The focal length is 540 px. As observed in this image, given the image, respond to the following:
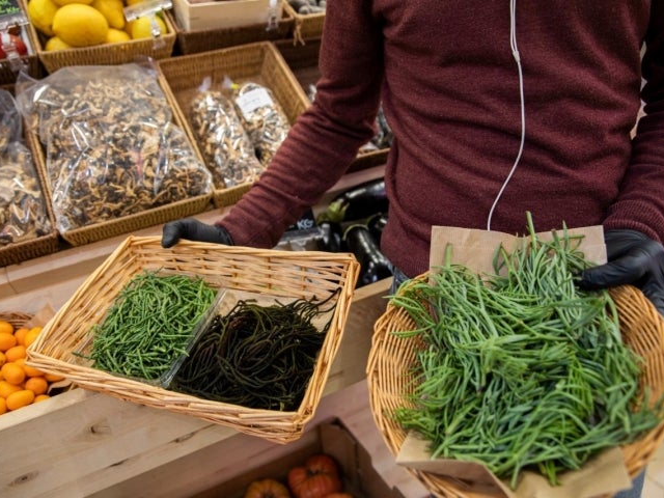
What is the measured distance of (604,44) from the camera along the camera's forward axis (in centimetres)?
85

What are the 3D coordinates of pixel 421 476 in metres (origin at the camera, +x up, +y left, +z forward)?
(-0.29, -0.11, 0.68)

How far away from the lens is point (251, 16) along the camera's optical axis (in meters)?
1.91

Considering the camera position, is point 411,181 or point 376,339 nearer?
point 376,339

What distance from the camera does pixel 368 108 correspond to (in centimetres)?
111

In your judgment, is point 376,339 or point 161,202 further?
point 161,202

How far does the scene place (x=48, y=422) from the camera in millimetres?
1005

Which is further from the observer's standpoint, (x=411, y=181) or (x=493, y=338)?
(x=411, y=181)

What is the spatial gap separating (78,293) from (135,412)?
10.4 inches

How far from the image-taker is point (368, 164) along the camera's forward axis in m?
1.81

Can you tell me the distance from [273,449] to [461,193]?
3.61 feet

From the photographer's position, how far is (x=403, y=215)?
1.05 meters

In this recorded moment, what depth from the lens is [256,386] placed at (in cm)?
94

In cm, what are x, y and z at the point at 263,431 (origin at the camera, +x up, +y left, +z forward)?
(-29, 11, 85)

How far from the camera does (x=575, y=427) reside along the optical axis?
668 mm

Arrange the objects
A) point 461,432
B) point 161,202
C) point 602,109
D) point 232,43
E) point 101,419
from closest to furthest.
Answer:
point 461,432 < point 602,109 < point 101,419 < point 161,202 < point 232,43

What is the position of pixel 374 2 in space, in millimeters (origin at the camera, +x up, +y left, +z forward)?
(416, -71, 910)

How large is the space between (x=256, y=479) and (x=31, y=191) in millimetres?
1093

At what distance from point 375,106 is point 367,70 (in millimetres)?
106

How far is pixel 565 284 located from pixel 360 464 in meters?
1.10

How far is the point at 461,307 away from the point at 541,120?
1.12ft

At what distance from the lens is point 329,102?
107 centimetres

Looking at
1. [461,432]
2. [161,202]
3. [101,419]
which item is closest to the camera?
[461,432]
